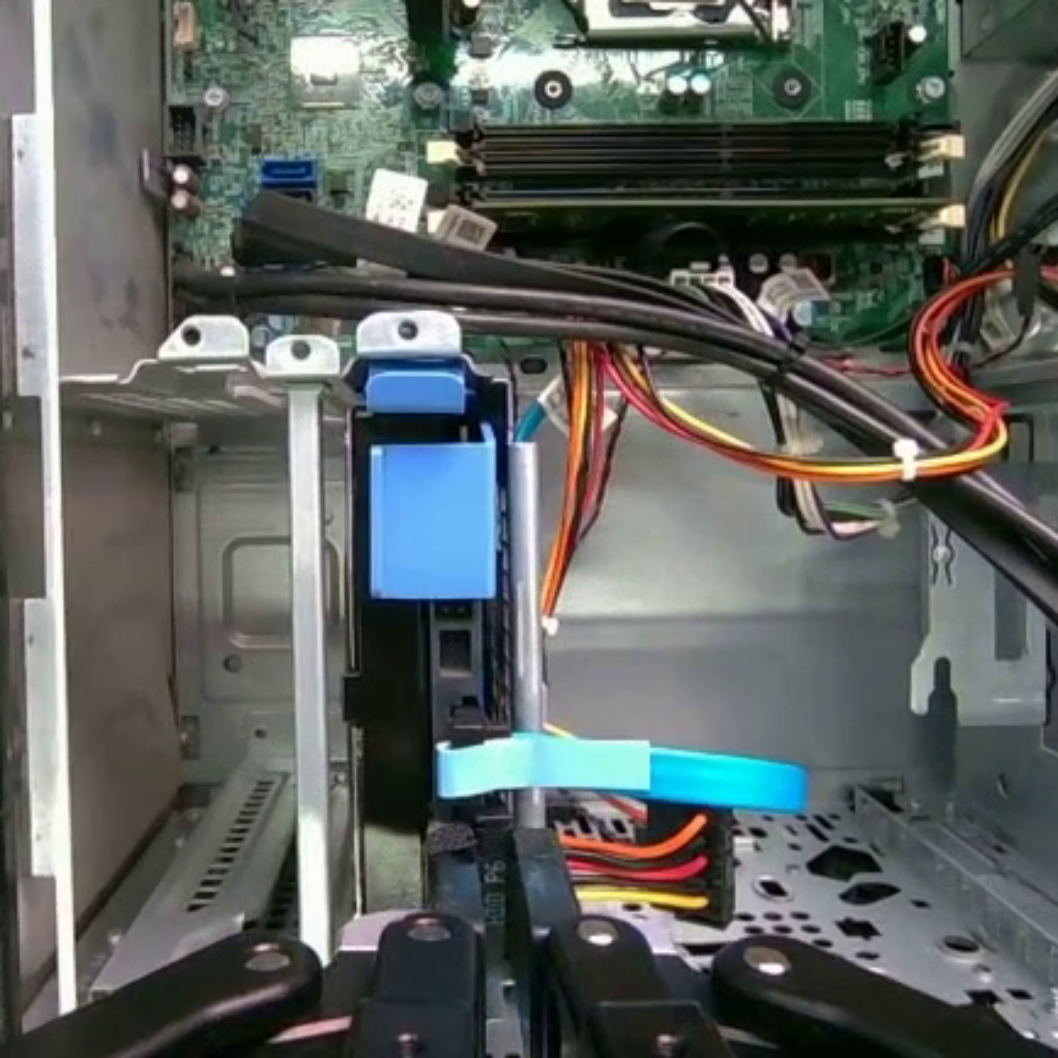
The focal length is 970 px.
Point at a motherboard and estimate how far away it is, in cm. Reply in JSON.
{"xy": [660, 79], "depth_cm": 30.2}
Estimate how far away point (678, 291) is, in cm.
24.9
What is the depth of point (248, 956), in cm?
10.2
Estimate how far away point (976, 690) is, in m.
0.263
